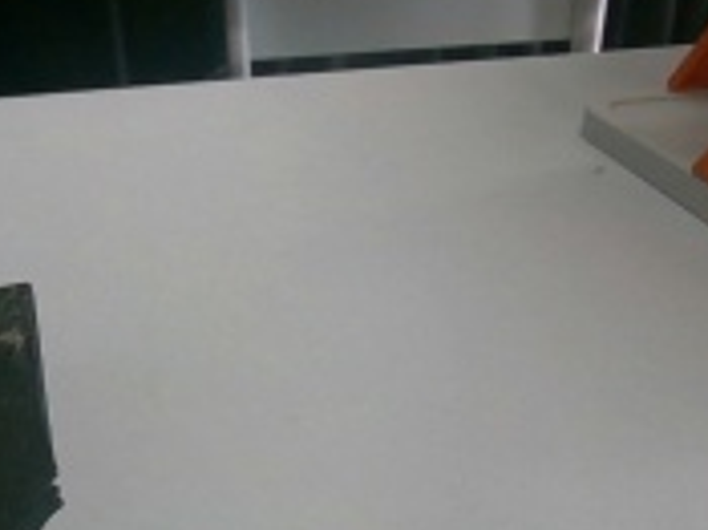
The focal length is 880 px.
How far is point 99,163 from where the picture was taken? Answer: 1.1 feet
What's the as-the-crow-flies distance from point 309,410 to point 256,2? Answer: 5.3 feet
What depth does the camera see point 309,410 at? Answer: 0.7 feet
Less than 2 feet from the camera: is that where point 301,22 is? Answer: no
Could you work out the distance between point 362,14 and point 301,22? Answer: 0.4 feet
